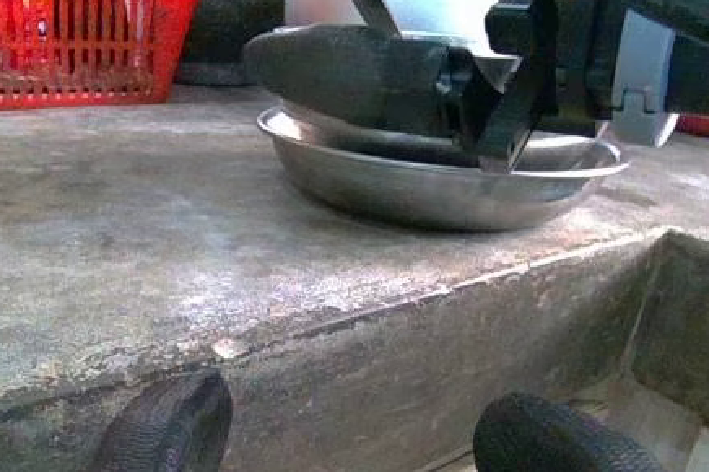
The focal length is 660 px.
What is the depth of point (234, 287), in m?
0.204
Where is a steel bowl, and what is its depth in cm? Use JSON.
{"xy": [408, 179], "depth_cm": 23.9}
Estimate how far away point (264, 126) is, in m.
0.279
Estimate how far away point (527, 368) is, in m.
0.272
